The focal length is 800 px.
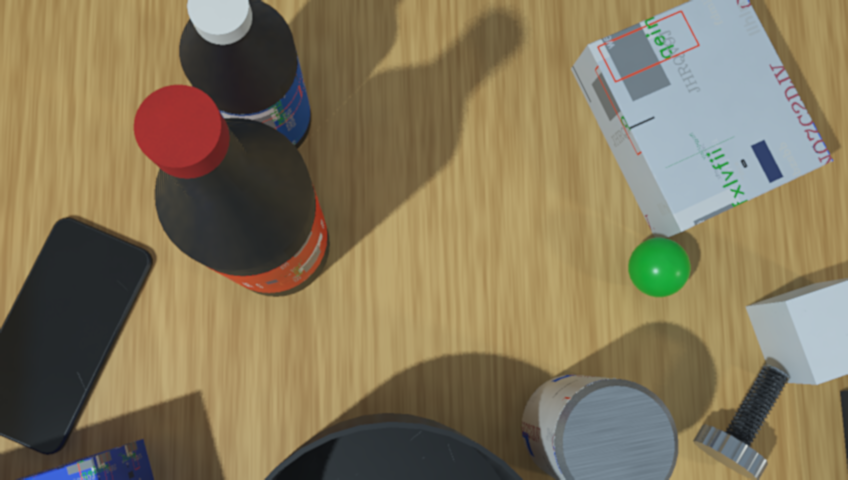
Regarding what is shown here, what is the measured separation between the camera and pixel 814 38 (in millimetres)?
627

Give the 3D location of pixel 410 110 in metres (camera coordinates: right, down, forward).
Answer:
(-0.010, -0.097, 0.597)

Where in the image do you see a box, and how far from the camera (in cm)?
[698, 112], 55.9 cm

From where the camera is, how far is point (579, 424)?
0.462 metres

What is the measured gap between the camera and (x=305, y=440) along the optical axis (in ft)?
1.829

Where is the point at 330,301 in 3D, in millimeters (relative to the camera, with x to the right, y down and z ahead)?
(-67, 44, 572)

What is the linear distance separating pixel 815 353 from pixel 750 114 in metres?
0.169

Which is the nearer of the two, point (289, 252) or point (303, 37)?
point (289, 252)

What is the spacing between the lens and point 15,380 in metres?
0.542

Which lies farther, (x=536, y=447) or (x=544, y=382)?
(x=544, y=382)

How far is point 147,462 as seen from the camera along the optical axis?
1.781 feet

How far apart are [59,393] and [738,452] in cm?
45.8

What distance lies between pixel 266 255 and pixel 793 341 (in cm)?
36.7

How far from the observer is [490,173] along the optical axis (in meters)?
0.594

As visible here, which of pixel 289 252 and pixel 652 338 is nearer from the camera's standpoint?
pixel 289 252

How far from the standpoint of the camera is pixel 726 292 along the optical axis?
0.593m

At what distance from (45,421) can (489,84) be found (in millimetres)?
394

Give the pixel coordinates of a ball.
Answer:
[659,267]

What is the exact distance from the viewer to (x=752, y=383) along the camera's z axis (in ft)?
1.917
